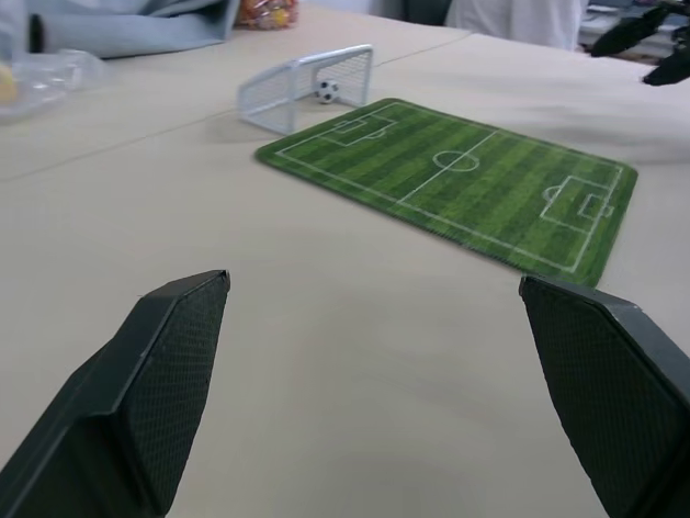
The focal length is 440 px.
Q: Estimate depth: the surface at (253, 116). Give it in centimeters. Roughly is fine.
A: 35 cm
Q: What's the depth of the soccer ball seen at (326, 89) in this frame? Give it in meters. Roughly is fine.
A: 0.40 m
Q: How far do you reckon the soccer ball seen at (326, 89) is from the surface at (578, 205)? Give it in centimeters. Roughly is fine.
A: 24 cm
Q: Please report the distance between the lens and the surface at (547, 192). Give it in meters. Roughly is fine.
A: 0.29 m
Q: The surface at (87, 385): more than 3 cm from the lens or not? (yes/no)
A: Yes
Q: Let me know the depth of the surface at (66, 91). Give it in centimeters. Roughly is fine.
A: 38 cm
